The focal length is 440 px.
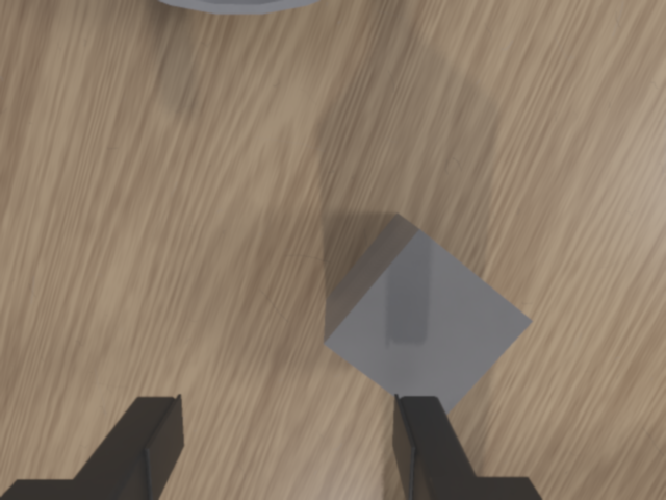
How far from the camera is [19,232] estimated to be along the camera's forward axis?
8.14 inches

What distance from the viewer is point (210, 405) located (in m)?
0.223

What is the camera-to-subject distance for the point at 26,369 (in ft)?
0.720

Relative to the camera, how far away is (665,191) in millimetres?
204

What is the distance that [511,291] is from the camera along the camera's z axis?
0.697 feet

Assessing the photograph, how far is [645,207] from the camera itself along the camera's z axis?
0.673 ft

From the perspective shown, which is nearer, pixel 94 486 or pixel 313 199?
pixel 94 486

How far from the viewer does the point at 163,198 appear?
0.204 metres

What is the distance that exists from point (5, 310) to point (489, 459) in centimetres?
25.2

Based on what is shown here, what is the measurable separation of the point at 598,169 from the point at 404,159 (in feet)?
0.291

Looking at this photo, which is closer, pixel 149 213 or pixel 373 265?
pixel 373 265

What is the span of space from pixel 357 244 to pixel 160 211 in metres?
0.092

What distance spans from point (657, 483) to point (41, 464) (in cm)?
32.0

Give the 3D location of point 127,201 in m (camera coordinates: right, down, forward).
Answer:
(-0.094, -0.022, 0.204)

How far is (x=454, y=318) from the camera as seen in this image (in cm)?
15.9

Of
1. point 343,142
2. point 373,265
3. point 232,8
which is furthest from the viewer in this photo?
point 343,142

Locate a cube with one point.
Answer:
(418, 318)

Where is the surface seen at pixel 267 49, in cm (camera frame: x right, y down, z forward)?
(-2.8, -8.6, 19.2)
